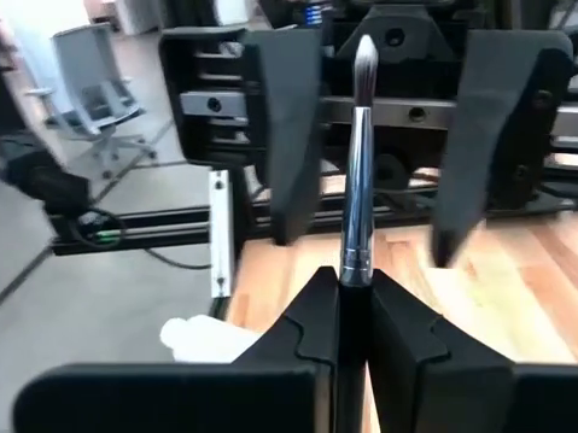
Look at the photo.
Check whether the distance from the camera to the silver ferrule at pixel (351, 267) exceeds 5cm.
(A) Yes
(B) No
A
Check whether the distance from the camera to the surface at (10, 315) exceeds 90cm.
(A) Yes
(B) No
A
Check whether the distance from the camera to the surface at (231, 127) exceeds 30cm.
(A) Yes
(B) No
B
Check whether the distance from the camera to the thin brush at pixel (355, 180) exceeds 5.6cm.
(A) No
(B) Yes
B
